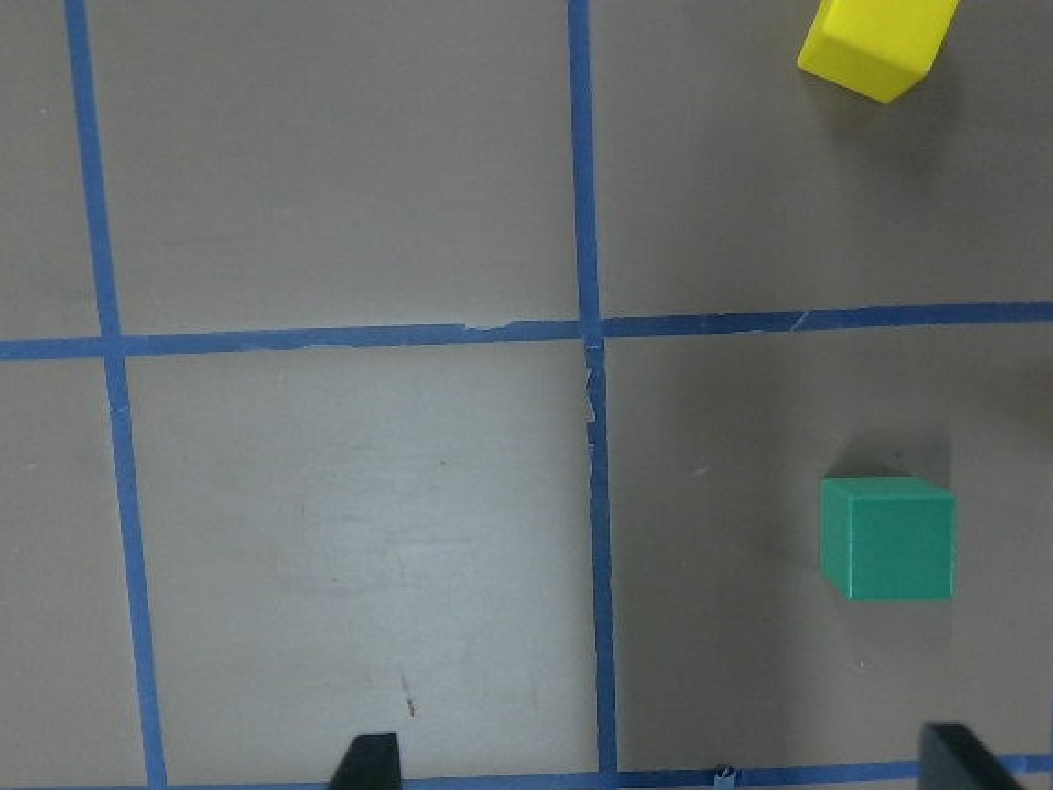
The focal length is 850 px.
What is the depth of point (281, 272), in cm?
41.9
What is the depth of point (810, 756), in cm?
45.2
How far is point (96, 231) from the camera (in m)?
0.416
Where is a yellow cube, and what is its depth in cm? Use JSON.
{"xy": [872, 46], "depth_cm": 35.5}
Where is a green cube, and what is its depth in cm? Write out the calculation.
Position in the image: (889, 526)
Opposite edges: (821, 538), (955, 538)
Apparent size = 955 - 821 = 134 px
True size ≈ 6.3 cm
Depth = focal length * true size / apparent size = 850 * 6.3 / 134 = 40.0 cm
